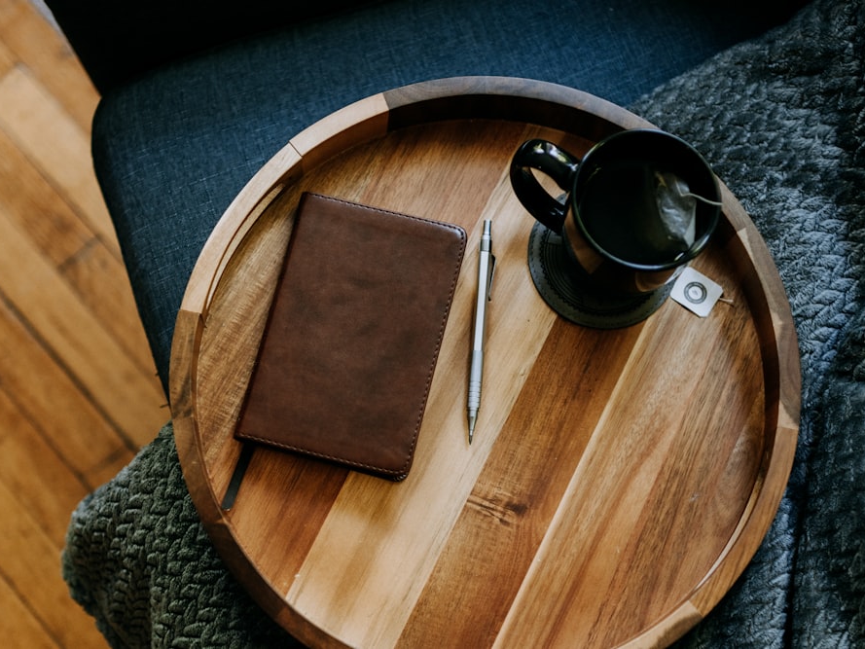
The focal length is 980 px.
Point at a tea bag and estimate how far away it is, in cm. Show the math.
Pixel: (668, 214)
Edges: (667, 171), (670, 258)
Size in pixels = √((670 - 667)² + (258 - 171)²) = 87 px
Physical size ≈ 4.8 cm
Depth = focal length × physical size / size in pixels = 980 × 4.8 / 87 = 54.1 cm
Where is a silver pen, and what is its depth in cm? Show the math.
Pixel: (480, 326)
Edges: (470, 443), (489, 219)
Size in pixels = √((489 - 470)² + (443 - 219)²) = 225 px
Physical size ≈ 14.1 cm
Depth = focal length × physical size / size in pixels = 980 × 14.1 / 225 = 61.4 cm
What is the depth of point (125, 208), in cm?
77.4
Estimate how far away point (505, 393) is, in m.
0.623
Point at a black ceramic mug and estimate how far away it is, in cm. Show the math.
Pixel: (623, 206)
Edges: (512, 181), (714, 228)
Size in pixels = √((714 - 512)² + (228 - 181)²) = 207 px
Physical size ≈ 11.8 cm
Depth = focal length × physical size / size in pixels = 980 × 11.8 / 207 = 55.9 cm
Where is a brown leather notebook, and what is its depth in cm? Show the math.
Pixel: (353, 336)
Edges: (318, 456), (388, 211)
Size in pixels = √((388 - 318)² + (456 - 211)²) = 255 px
Physical size ≈ 15.8 cm
Depth = focal length × physical size / size in pixels = 980 × 15.8 / 255 = 60.7 cm
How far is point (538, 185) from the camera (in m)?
0.584
